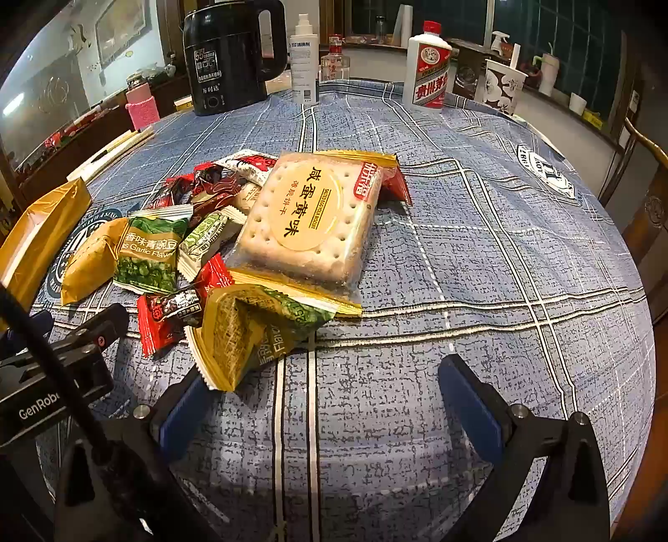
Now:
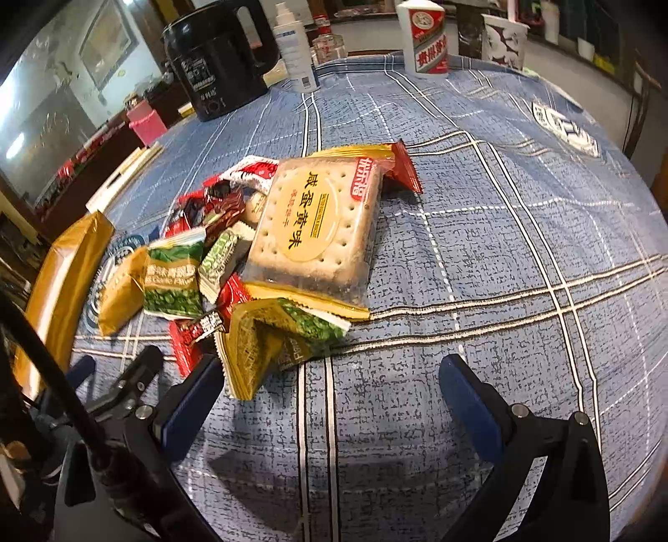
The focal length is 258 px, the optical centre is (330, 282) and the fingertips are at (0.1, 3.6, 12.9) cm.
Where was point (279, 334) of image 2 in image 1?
[261, 320]
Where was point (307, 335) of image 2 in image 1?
[293, 317]
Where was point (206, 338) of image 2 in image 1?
[179, 315]
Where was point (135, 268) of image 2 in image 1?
[111, 235]
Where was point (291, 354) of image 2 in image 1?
[272, 345]
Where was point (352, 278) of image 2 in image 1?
[350, 272]
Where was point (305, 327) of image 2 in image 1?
[291, 308]
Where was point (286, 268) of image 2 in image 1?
[278, 255]
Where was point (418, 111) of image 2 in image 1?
[412, 136]
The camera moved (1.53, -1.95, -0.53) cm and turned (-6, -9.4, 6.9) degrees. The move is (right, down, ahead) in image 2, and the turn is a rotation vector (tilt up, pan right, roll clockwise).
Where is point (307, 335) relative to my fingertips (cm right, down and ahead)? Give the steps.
Same point in image 1: (293, 317)
Lens distortion: small
With the camera's turn undone = (293, 317) rotated by (6, 9.4, -6.9) degrees = (338, 291)
Disparity in y = 291 - 335 = -44 px
Pixels from centre = 291 - 282 = 9 px
Depth = (focal length * move down - pixels from centre * move ahead) / disparity = (258 * (-1.95) - 9 * (-0.53)) / (-44) = (-503.1 - (-4.77)) / (-44) = -498.33 / (-44) = 11.3 cm
Right of the camera = (x - centre x) * depth / focal length = (307 - 330) * 11.3 / 258 = -1.0 cm
Down from the camera = (y - centre y) * depth / focal length = (335 - 282) * 11.3 / 258 = 2.3 cm
From the fingertips = (right, down, depth) - fingertips = (-1.0, 2.3, 11.3) - (0.1, 3.6, 12.9) = (-1.1, -1.3, -1.6) cm
Between the fingers? maybe
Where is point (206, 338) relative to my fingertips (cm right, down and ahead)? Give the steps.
Same point in image 1: (179, 315)
Lens distortion: significant, but it mostly cancels in the depth
With the camera's turn undone = (179, 315) rotated by (6, 9.4, -6.9) degrees = (235, 300)
Disparity in y = 300 - 338 = -38 px
Pixels from centre = 300 - 282 = 18 px
Depth = (focal length * move down - pixels from centre * move ahead) / disparity = (258 * (-1.95) - 18 * (-0.53)) / (-38) = (-503.1 - (-9.54)) / (-38) = -493.56 / (-38) = 13.0 cm
Right of the camera ~ -6.9 cm
Down from the camera ~ 3.1 cm
From the fingertips = (right, down, depth) - fingertips = (-6.9, 3.1, 13.0) - (0.1, 3.6, 12.9) = (-7.0, -0.5, 0.1) cm
Between the fingers? no
